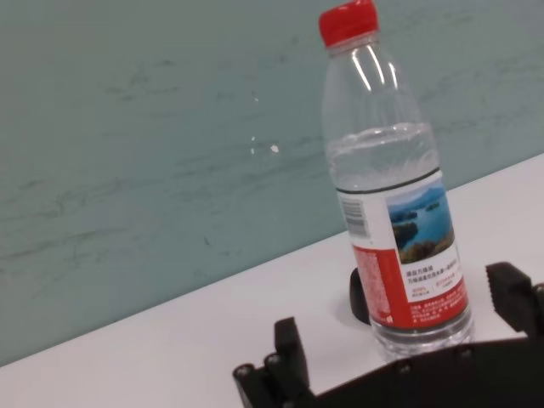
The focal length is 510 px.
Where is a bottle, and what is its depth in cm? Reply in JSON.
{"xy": [380, 144], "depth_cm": 27.9}
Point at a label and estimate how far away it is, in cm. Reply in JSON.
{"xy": [399, 224], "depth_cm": 28.8}
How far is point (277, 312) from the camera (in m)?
0.462
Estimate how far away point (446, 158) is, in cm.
66.5
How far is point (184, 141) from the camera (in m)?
0.540
